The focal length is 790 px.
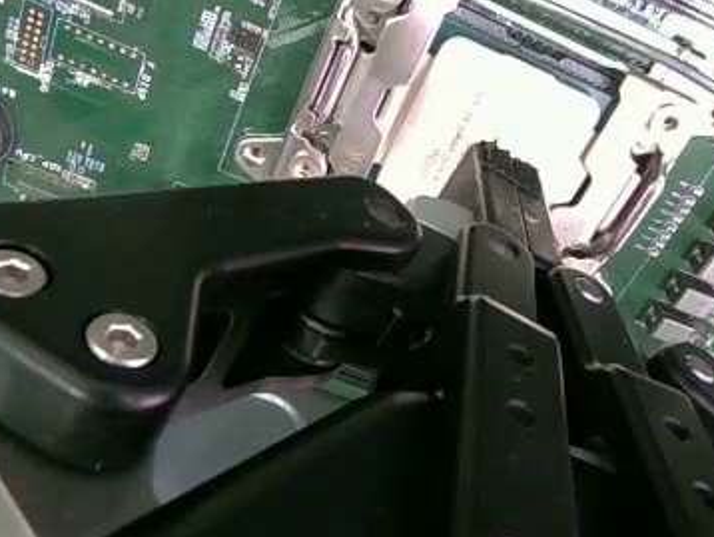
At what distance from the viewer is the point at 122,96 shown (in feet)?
0.613

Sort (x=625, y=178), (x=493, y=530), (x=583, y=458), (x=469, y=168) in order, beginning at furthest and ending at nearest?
1. (x=625, y=178)
2. (x=469, y=168)
3. (x=583, y=458)
4. (x=493, y=530)

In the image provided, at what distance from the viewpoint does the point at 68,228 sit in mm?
85

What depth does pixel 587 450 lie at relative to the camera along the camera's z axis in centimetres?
9.7

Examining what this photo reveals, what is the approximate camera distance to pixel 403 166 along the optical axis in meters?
0.180

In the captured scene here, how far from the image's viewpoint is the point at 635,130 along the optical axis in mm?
169

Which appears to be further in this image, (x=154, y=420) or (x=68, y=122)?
(x=68, y=122)

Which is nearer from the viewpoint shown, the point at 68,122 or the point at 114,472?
the point at 114,472

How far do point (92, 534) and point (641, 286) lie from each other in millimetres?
164

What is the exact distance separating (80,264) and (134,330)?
1.0cm

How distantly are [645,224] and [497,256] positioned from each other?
0.089 metres

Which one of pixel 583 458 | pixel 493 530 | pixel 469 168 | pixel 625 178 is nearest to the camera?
pixel 493 530

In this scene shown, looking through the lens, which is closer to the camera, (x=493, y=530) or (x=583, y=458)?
(x=493, y=530)

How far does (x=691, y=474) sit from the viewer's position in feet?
0.276

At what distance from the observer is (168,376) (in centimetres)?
7.4

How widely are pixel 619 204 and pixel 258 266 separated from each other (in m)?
0.115

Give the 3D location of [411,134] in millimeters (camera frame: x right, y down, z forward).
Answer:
(12, -30, 176)

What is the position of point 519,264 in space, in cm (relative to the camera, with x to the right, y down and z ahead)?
(2.5, -0.1, 12.0)

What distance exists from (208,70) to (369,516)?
0.132 m

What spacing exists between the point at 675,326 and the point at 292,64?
116mm

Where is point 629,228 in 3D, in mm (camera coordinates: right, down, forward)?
(65, -9, 183)

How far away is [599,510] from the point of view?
8.5cm

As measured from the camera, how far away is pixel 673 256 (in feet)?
0.639
